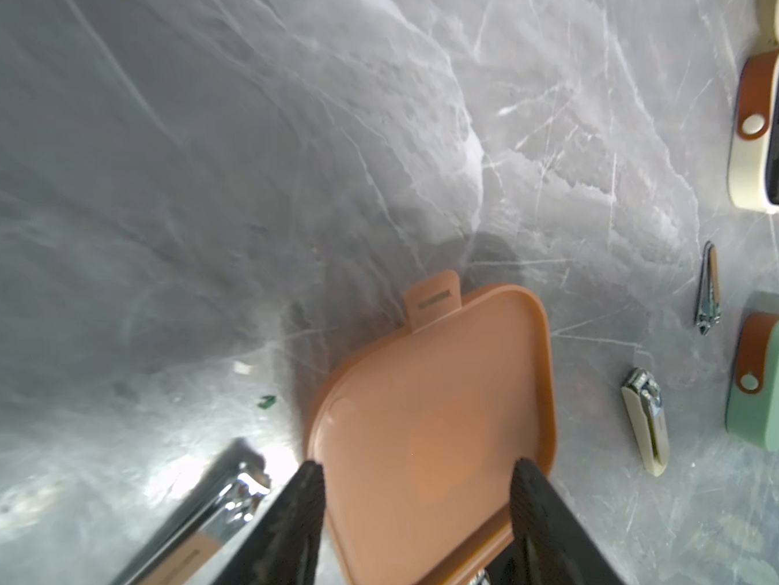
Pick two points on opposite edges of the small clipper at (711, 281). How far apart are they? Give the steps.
Physical size: about 6.1 cm
Edge pixels: (706, 334), (715, 247)
Size in pixels = sqrt((715 - 706)^2 + (334 - 247)^2) = 87 px
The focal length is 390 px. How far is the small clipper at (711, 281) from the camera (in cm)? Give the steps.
Distance from the camera = focal length * physical size / size in pixels = 390 * 6.1 / 87 = 27.3 cm
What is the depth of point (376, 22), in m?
0.132
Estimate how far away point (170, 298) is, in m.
0.110
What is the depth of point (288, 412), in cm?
13.1
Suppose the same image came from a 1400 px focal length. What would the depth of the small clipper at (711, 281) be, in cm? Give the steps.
Distance from the camera = focal length * physical size / size in pixels = 1400 * 6.1 / 87 = 98.2 cm
